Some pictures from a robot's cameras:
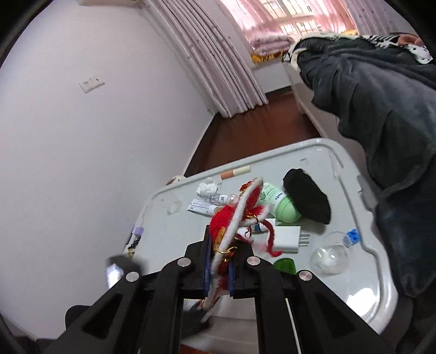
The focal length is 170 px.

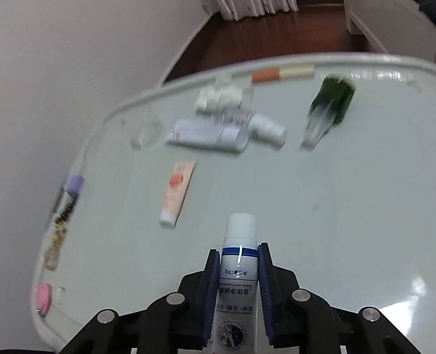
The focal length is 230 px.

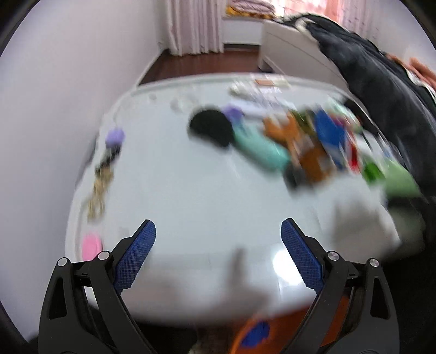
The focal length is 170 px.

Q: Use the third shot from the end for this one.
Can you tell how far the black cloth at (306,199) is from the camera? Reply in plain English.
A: I'd estimate 23.4 cm.
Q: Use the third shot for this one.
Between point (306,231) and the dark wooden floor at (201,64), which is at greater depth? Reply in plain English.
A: The dark wooden floor at (201,64), by depth.
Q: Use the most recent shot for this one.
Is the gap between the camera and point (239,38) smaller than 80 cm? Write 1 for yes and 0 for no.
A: 0
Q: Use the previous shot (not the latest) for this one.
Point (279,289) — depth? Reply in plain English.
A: Around 7.9 cm.
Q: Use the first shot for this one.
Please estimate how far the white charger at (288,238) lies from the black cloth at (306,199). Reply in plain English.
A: ~6.5 cm
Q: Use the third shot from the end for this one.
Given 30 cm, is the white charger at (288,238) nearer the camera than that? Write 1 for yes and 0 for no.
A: 1
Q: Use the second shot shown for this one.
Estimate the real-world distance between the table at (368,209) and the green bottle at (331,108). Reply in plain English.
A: Best guess: 10.5 cm.
